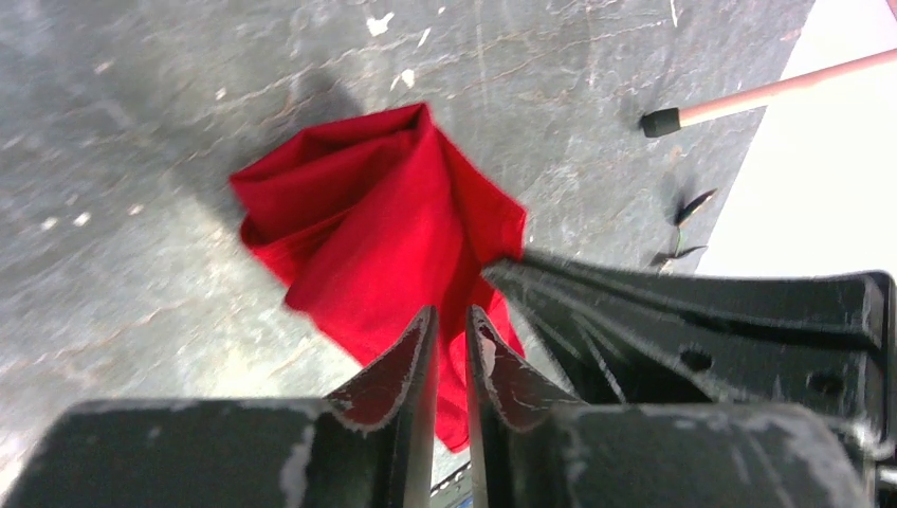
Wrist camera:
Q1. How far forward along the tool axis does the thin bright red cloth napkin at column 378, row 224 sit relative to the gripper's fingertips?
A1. 2.9 cm.

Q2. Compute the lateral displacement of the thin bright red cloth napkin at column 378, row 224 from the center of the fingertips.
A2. 2.5 cm to the left.

